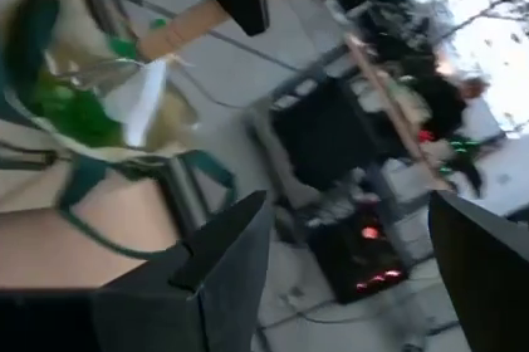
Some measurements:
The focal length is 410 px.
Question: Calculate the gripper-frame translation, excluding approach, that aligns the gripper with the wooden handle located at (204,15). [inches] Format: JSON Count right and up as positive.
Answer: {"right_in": -2.7, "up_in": 1.5}

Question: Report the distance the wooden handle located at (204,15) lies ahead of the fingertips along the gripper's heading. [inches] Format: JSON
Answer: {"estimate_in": 5.6}

